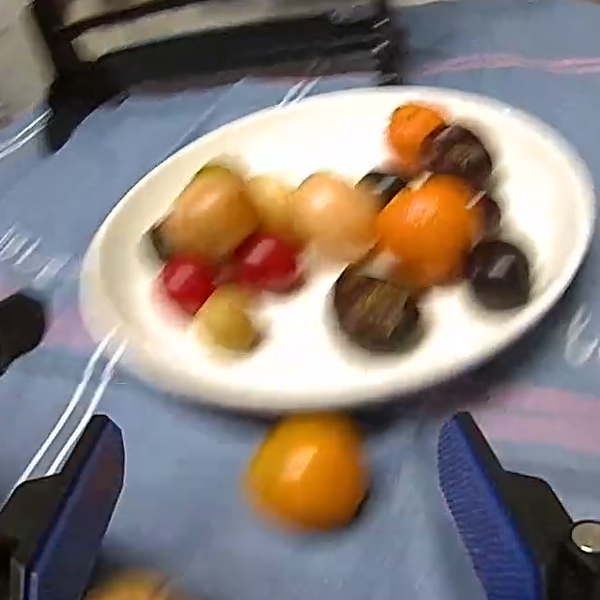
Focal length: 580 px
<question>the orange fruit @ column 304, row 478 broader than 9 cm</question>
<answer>Nope.</answer>
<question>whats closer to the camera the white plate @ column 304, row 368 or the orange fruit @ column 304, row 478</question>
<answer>orange fruit</answer>
